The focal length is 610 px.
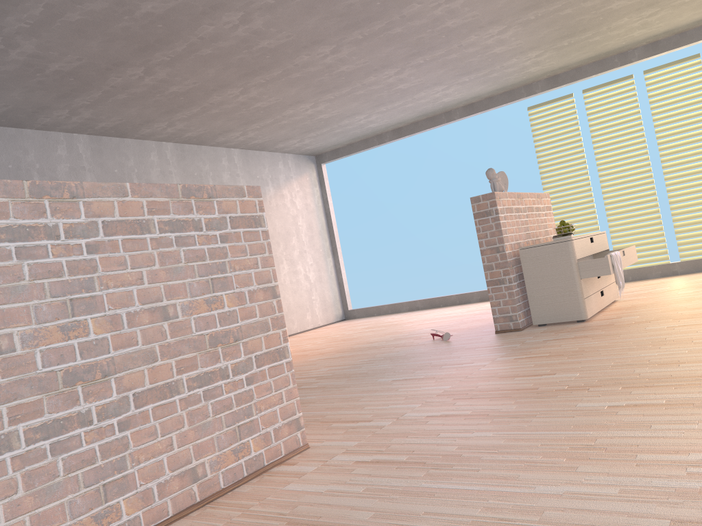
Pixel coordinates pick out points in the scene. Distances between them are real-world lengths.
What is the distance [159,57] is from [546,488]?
4039mm

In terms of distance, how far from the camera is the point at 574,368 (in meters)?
2.93

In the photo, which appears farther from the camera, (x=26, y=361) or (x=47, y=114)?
(x=47, y=114)

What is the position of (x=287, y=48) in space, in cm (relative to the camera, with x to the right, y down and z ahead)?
(-50, -167, 475)

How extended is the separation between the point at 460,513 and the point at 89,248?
1.26 meters

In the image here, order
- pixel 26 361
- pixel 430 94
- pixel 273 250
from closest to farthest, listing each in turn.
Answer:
1. pixel 26 361
2. pixel 430 94
3. pixel 273 250

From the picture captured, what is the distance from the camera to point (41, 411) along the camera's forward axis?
158 centimetres

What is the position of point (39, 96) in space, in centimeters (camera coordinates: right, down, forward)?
(-245, -131, 477)

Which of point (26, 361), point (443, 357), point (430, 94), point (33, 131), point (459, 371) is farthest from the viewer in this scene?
point (430, 94)

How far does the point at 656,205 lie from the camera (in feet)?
21.5

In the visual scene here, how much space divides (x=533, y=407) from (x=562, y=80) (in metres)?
5.55

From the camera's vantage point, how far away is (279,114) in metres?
6.51

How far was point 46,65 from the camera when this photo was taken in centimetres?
424

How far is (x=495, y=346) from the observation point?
404 cm

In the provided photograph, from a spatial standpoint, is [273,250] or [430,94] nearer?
[430,94]

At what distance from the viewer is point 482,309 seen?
22.1 feet

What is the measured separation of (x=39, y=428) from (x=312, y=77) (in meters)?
4.49

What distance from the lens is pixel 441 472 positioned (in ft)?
6.08

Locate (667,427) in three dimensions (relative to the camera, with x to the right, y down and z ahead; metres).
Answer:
(0.97, 0.51, 1.87)

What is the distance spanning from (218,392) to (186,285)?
1.25 feet

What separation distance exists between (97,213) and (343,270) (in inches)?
283

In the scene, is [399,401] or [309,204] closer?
[399,401]

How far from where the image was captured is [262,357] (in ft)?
7.46
